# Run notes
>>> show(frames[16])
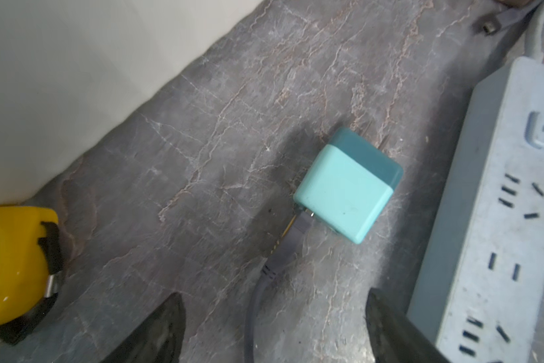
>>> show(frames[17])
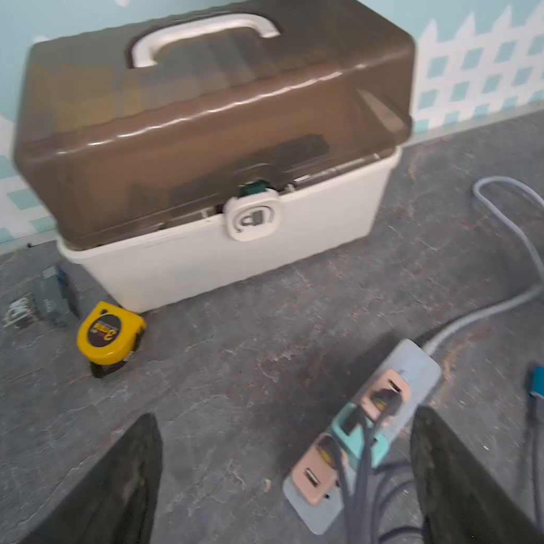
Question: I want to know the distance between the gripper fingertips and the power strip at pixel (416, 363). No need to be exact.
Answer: 285 mm

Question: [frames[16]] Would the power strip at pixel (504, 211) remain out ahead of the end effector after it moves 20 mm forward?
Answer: yes

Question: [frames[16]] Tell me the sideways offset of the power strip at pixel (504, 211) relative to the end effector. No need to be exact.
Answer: right 117 mm

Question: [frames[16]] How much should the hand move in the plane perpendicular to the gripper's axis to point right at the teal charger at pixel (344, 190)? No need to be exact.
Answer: right 37 mm and up 32 mm

